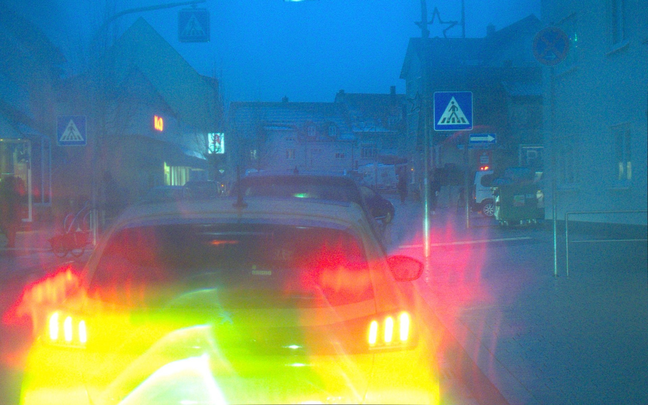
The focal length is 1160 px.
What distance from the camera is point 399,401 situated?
434 cm

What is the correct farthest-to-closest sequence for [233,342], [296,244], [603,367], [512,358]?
[512,358], [603,367], [296,244], [233,342]

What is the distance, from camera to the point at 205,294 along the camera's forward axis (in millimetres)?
4407

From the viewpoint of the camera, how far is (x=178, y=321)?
170 inches

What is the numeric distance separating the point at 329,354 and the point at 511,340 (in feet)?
22.1

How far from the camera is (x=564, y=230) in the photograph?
2864 cm

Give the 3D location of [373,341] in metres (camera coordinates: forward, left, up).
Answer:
(4.39, -0.20, -0.54)

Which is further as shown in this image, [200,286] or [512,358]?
[512,358]

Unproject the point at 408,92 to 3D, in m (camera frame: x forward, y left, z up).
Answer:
(22.36, -1.68, 2.02)

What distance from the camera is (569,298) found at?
13927 mm

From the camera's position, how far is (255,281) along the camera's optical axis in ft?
15.0

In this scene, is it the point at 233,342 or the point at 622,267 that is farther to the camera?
the point at 622,267

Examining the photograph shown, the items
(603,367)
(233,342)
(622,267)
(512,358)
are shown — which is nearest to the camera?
(233,342)

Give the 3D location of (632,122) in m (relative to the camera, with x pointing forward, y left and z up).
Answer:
(22.85, -6.15, 1.49)

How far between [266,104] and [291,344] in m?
68.3

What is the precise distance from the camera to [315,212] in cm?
518

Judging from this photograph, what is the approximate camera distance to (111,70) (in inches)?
1131

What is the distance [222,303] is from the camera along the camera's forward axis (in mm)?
4356

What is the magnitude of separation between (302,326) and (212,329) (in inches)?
13.1

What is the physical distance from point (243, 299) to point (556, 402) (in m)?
4.05

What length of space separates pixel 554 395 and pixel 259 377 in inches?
173

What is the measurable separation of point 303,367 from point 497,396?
4.24 meters

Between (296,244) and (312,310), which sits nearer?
(312,310)
